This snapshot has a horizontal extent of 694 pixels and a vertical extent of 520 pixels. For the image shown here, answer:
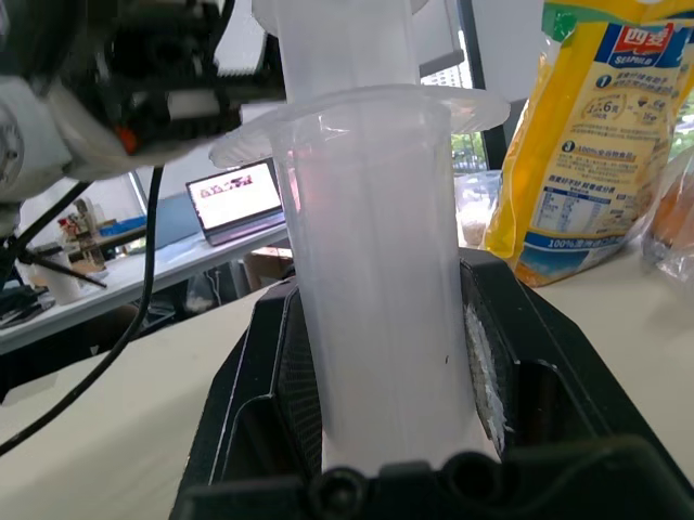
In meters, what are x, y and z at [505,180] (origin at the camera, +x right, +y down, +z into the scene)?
(0.126, -0.061, 0.329)

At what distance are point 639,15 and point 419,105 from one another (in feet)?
0.857

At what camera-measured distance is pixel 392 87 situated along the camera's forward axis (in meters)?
0.072

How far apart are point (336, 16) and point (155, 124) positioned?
131mm

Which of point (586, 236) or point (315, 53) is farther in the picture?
point (586, 236)

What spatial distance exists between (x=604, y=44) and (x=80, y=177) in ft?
1.025

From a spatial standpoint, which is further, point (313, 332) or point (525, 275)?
point (525, 275)

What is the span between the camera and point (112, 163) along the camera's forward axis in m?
0.211

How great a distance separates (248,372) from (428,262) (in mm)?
37

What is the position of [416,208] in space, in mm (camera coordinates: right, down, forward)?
(13, -9, 77)

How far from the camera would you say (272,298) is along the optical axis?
0.084 m

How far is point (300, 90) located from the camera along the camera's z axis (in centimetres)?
8.4

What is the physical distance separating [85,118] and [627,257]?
0.375 meters

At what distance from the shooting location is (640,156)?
0.923ft

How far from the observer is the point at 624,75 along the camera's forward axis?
0.260 metres

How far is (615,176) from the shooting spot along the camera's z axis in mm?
287

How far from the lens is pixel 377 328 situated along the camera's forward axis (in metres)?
0.079

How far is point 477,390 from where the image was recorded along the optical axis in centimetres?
8.2

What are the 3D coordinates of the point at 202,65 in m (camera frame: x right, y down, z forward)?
(-0.054, -0.076, 0.166)

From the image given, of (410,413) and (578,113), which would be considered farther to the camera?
(578,113)
